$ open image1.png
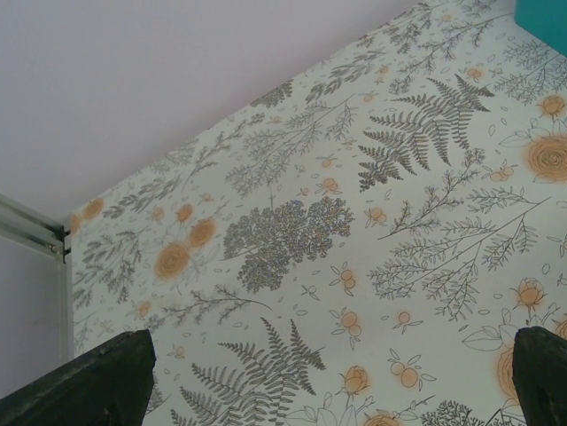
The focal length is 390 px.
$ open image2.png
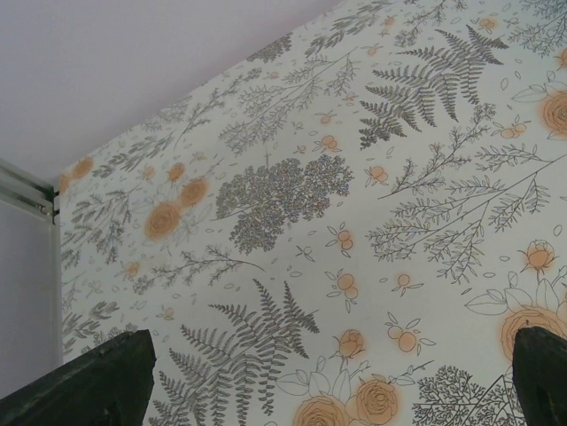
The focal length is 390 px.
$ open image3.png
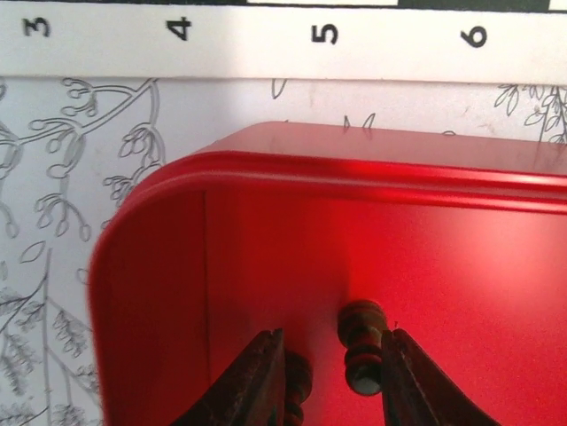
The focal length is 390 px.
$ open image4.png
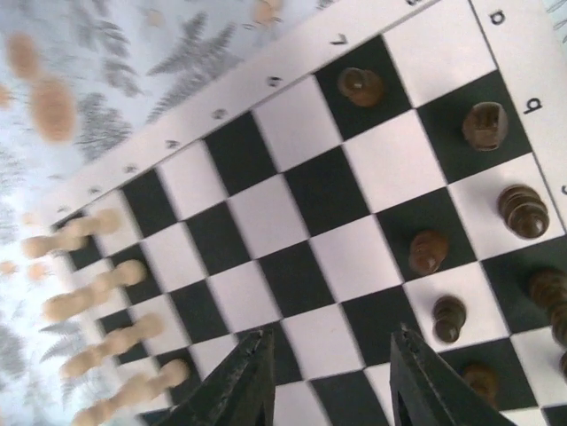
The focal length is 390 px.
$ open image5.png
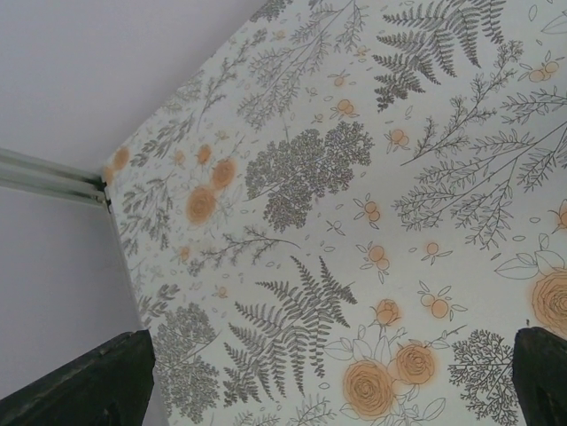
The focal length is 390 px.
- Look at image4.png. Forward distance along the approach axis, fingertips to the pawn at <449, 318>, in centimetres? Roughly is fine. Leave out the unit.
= 6
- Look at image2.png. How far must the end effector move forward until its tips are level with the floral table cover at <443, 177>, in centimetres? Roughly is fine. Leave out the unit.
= 21
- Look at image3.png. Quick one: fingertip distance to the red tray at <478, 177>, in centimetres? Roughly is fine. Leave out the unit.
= 6
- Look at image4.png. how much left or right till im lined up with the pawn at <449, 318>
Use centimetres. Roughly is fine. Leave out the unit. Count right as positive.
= +5
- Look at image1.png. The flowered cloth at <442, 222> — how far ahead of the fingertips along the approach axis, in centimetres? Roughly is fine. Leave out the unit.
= 21
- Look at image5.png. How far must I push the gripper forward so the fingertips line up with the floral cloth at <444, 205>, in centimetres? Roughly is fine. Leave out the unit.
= 18
